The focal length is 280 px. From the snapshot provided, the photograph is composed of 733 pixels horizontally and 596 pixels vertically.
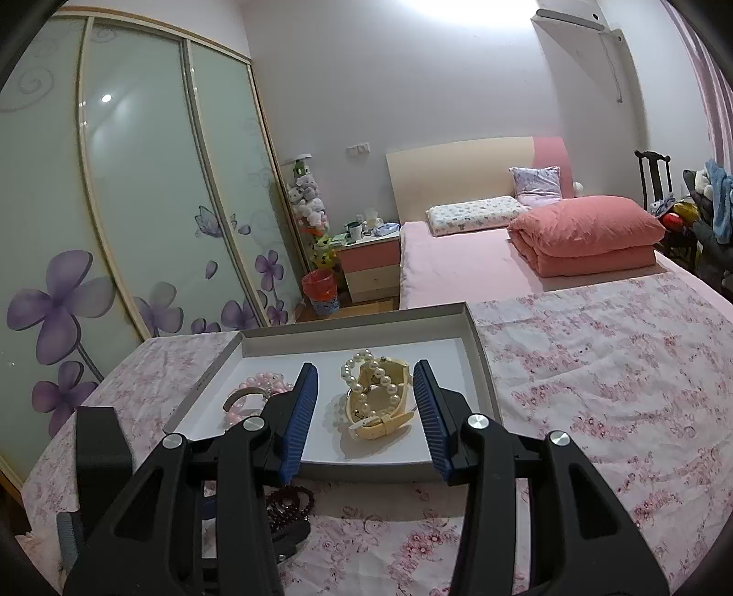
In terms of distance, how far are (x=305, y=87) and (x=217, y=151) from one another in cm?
97.6

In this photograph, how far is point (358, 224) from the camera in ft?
6.824

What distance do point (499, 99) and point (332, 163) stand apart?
1430 mm

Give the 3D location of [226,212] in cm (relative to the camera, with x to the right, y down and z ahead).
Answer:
(-80.4, -49.2, 142.9)

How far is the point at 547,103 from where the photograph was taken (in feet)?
4.921

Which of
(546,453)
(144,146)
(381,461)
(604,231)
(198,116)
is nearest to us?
(546,453)

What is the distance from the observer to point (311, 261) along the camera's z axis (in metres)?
2.280

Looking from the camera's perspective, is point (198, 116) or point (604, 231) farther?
point (198, 116)

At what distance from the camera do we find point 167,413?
29.7cm

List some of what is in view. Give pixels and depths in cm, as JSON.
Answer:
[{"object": "cream watch", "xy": [380, 413], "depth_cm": 22.7}]

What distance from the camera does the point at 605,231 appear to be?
30.78 inches

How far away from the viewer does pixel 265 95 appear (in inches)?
70.87

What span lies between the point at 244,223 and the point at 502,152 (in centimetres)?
187.8

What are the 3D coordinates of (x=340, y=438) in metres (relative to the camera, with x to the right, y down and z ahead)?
(-0.023, 0.125, 0.229)

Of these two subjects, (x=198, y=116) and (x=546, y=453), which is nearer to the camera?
(x=546, y=453)

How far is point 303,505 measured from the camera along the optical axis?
0.558ft

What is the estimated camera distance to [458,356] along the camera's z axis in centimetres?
29.0

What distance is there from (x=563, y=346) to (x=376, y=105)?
2140 mm
